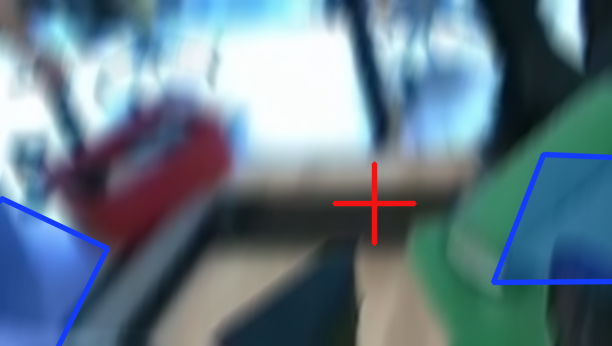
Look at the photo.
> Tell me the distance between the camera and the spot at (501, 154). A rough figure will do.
2ft
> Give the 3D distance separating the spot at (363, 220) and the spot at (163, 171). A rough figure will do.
6ft
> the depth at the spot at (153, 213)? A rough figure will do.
9ft
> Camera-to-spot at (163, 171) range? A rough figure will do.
8ft
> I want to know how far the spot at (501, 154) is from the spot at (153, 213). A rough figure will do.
7ft
